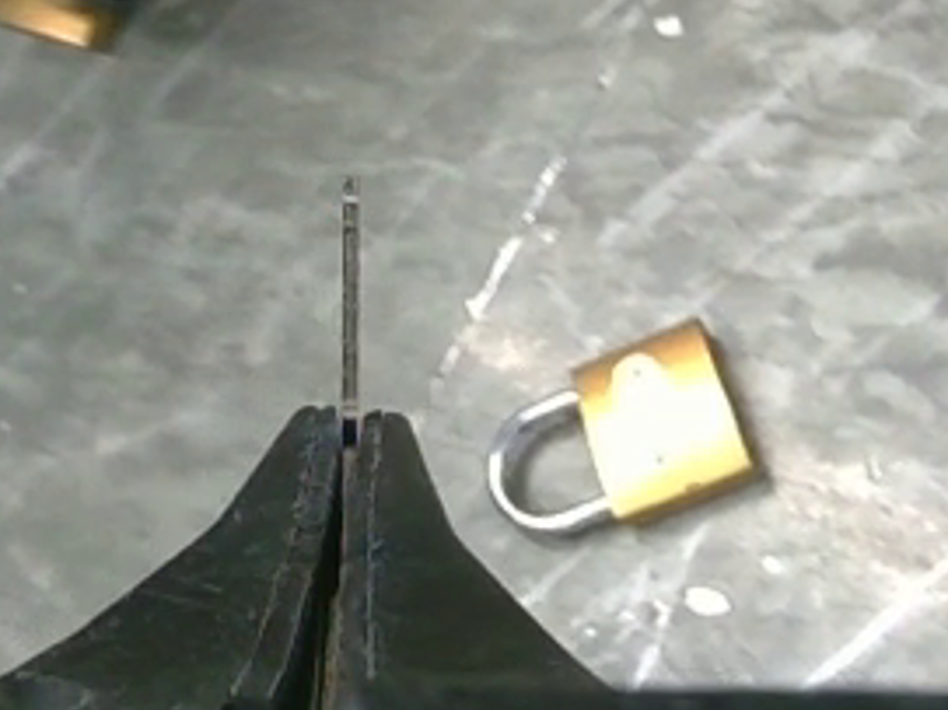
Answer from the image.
will need to grip the smaller brass padlock at (666, 435), how wide is it
Give it in inches.
Answer: 1.4 inches
From this vantage point, how far off is the smaller brass padlock at (666, 435)? Give it in inches.
Answer: 11.3 inches
